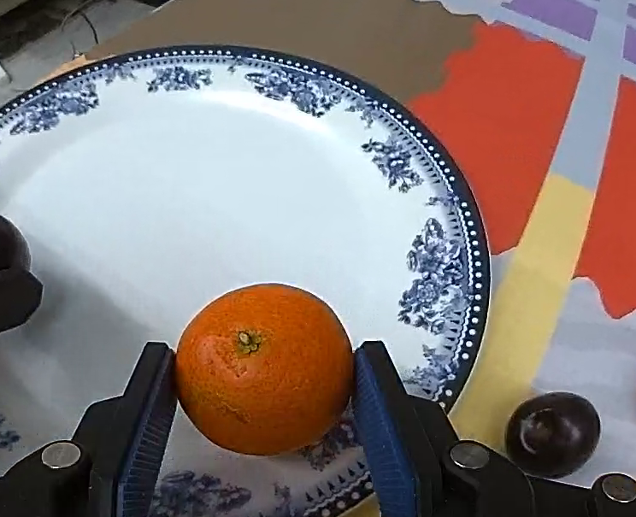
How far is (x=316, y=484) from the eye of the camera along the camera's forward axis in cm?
12.6

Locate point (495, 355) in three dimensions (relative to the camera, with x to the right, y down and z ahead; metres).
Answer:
(0.059, 0.032, 0.165)

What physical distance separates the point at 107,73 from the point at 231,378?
0.183m

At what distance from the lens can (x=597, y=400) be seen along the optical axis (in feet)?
0.511

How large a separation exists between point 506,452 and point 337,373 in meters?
0.067

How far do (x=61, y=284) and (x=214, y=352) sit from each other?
90 mm

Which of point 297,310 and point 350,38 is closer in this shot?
point 297,310

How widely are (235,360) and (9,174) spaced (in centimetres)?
15.0

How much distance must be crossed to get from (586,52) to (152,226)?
28.2 cm

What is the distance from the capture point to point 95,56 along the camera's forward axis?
0.248 meters

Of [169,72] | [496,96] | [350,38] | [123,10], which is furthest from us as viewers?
[123,10]

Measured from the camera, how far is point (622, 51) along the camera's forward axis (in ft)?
0.970

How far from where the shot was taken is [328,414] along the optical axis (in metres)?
0.109

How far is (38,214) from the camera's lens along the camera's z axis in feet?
0.600

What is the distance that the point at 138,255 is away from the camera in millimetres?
176

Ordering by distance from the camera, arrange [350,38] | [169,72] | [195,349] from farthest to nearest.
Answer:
[350,38] → [169,72] → [195,349]

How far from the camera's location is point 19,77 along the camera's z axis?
141.6cm

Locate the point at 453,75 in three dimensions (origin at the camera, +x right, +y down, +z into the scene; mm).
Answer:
(72, -93, 257)

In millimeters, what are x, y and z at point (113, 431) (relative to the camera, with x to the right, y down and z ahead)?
(-33, 29, 79)

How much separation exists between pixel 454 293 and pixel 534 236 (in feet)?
0.184

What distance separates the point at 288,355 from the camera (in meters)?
0.105

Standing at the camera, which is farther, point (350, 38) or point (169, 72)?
point (350, 38)
